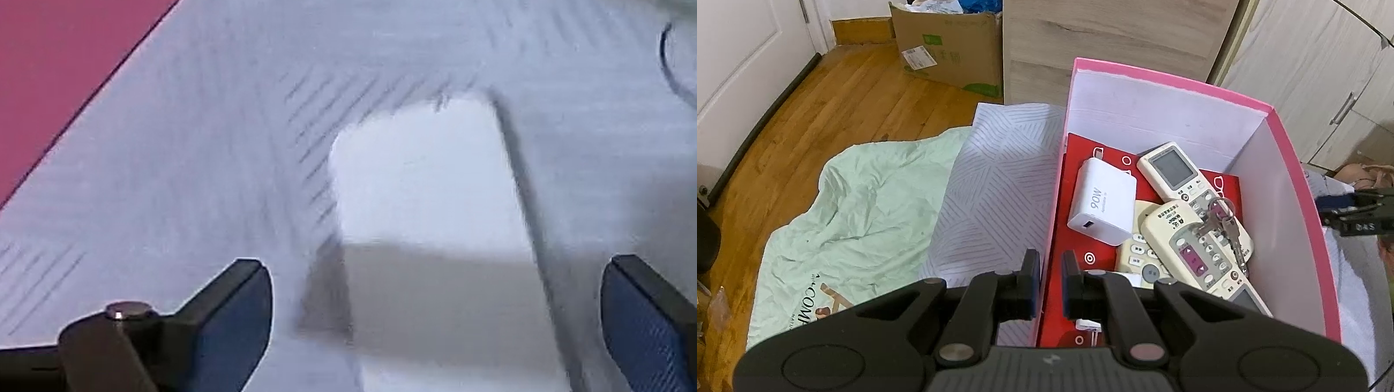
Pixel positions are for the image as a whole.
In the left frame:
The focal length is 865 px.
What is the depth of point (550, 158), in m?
0.188
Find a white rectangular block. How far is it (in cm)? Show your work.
Location: (447, 266)
Edges: (344, 317), (541, 271)
Apparent span = √((541 − 344)² + (317 − 271)²) = 202 px
Real span ≈ 4.3 cm
Distance = focal length × real span / apparent span = 865 × 4.3 / 202 = 18.4 cm
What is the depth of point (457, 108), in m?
0.201
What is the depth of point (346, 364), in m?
0.171
